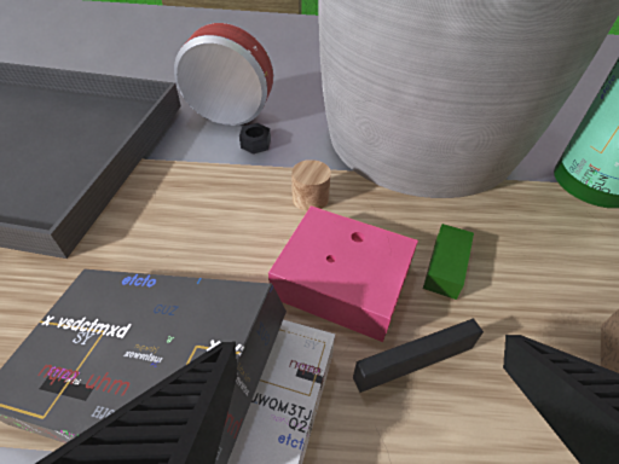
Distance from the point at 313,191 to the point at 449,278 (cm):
11.3cm
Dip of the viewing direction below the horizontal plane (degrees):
48 deg
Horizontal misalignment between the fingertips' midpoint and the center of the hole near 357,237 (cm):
12.0cm
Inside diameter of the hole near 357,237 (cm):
0.9cm
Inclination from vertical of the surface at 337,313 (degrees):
0 deg
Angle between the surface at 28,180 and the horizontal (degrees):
0 deg
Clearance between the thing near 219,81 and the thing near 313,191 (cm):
9.0cm
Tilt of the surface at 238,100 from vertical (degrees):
0 deg
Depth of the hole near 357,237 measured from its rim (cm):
0.5cm
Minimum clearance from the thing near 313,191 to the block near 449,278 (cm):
8.7cm
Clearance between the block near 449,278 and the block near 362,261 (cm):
1.2cm
